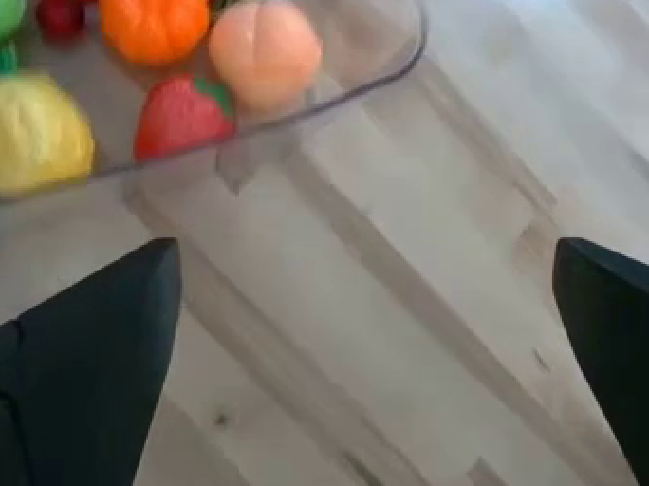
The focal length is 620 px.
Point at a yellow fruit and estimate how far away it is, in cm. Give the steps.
Pixel: (29, 139)
Edges: (11, 75), (40, 187)
Size in pixels = √((40 - 11)² + (187 - 75)²) = 116 px
Actual size ≈ 4.8 cm
Distance from the camera = focal length · actual size / size in pixels = 620 · 4.8 / 116 = 25.7 cm
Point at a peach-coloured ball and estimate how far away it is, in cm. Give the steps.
Pixel: (264, 44)
Edges: (233, 7), (300, 93)
Size in pixels = √((300 - 233)² + (93 - 7)²) = 109 px
Actual size ≈ 5.2 cm
Distance from the camera = focal length · actual size / size in pixels = 620 · 5.2 / 109 = 29.6 cm
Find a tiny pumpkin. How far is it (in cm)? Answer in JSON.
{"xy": [154, 12], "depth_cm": 28.7}
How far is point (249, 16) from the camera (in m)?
0.293
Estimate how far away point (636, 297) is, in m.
0.084
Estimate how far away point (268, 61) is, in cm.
29.0
